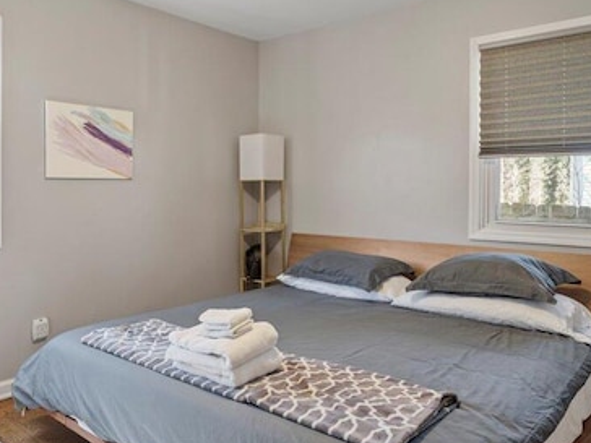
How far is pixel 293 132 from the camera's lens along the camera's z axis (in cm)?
440

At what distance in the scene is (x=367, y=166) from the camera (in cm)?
398

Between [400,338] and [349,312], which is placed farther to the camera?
[349,312]

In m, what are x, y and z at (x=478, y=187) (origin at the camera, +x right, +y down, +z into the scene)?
(1.20, -0.24, 3.50)

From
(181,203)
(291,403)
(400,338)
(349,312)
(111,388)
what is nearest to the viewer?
(291,403)

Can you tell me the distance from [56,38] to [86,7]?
1.08 ft

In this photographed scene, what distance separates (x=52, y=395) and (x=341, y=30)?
3.28 m

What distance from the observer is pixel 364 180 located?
13.1ft

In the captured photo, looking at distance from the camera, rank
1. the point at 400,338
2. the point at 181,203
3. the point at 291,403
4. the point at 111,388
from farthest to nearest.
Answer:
1. the point at 181,203
2. the point at 400,338
3. the point at 111,388
4. the point at 291,403

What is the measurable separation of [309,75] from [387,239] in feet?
5.00

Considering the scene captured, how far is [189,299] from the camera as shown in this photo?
406cm

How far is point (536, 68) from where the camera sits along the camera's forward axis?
3.29 m

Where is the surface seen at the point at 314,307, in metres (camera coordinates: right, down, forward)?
(0.10, 0.52, 3.18)

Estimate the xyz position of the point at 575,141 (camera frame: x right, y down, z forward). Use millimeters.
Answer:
(1660, -487, 3189)

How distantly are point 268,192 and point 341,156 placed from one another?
0.85 m

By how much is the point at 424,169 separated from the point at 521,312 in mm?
1310

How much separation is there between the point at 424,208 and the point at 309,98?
135 centimetres

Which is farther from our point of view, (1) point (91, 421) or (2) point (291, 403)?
(1) point (91, 421)

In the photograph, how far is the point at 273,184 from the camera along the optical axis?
4587 mm

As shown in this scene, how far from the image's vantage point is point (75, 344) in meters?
2.31

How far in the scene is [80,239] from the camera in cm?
326

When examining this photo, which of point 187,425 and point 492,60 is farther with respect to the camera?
point 492,60

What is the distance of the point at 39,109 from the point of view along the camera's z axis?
9.74ft
